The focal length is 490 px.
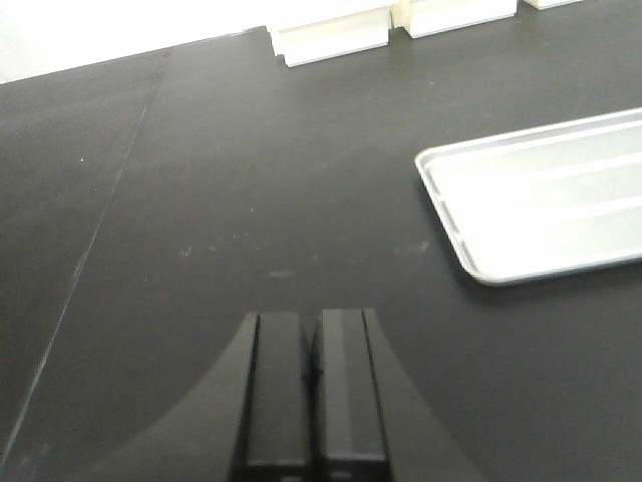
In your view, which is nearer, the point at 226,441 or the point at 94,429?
the point at 226,441

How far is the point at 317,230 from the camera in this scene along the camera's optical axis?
13.98 inches

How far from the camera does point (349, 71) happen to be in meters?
0.572

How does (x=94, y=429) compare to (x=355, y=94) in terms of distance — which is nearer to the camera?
(x=94, y=429)

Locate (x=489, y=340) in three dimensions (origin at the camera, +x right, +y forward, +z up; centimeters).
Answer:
(9.1, 25.6, -6.2)

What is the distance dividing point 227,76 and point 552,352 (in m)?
0.521

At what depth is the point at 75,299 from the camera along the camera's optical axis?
34.8cm

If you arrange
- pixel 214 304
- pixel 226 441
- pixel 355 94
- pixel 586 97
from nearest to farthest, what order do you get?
pixel 226 441 → pixel 214 304 → pixel 586 97 → pixel 355 94

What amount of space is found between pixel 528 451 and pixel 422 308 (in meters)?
0.089

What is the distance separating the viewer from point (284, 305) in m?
0.305

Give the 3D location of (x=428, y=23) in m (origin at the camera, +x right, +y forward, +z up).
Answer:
(0.139, 0.598, 0.237)

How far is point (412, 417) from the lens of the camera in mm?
79

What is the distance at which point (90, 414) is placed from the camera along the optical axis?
27.2 centimetres

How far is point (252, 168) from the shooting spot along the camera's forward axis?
0.443 meters

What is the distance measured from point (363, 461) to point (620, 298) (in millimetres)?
243

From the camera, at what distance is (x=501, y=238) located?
0.309 meters

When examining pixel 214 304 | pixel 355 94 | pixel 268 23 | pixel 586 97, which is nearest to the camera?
pixel 214 304

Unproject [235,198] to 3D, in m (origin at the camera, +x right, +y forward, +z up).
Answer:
(-0.064, 0.409, 0.018)

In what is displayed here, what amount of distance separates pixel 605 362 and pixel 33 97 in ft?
2.525

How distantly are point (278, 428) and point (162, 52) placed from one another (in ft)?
2.573

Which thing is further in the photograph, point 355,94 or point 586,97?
point 355,94

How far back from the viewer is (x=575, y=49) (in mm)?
503

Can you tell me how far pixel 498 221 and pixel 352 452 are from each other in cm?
27.5
